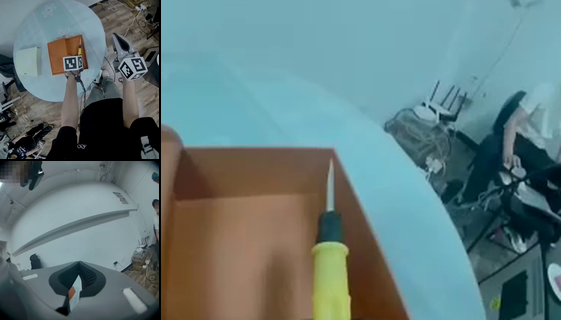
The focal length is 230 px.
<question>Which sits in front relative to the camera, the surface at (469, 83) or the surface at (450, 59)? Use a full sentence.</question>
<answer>Of the surface at (450, 59) and the surface at (469, 83), the one nearer the lens is the surface at (450, 59).</answer>
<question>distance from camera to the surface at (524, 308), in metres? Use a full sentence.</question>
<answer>The surface at (524, 308) appears at a camera distance of 0.62 m.</answer>
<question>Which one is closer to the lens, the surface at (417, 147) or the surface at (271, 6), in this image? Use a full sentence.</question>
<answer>Measured from the camera, the closer of the surface at (417, 147) and the surface at (271, 6) is the surface at (271, 6).</answer>
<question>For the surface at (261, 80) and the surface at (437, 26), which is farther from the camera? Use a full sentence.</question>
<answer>From the camera's viewpoint, the farther of the surface at (261, 80) and the surface at (437, 26) is the surface at (437, 26).</answer>
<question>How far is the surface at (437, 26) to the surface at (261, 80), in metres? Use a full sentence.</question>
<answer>The 3D distance between the surface at (437, 26) and the surface at (261, 80) comes to 1.38 m.</answer>
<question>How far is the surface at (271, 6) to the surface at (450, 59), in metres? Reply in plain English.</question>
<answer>Straight-line distance, the surface at (271, 6) to the surface at (450, 59): 1.47 m.</answer>
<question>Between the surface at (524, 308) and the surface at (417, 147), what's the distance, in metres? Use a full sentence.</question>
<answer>The 3D distance between the surface at (524, 308) and the surface at (417, 147) comes to 1.10 m.</answer>
